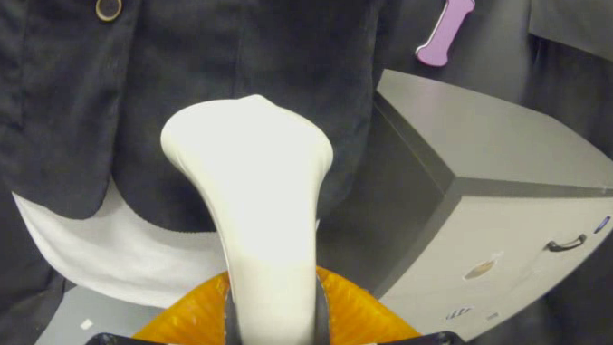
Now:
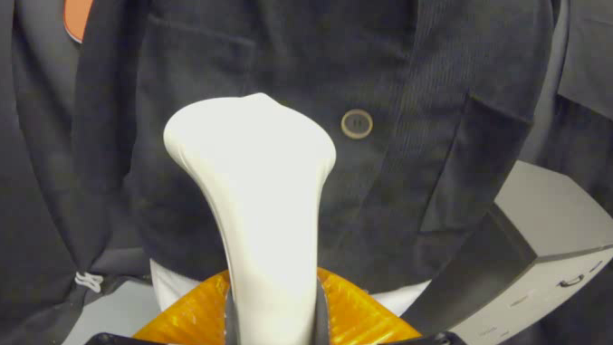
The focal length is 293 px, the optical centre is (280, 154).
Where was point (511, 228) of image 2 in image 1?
[410, 149]
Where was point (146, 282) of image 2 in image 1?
hidden
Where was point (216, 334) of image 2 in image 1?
on the gripper
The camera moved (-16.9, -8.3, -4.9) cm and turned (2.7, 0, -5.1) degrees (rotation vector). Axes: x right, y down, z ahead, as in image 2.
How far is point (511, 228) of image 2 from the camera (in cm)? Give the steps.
Match in image 1: (410, 149)
Lens distortion: too large to triangulate
Estimated depth ≈ 24.1 cm
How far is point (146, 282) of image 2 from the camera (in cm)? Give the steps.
Match in image 1: hidden, so can't triangulate
Estimated depth ≈ 105.9 cm
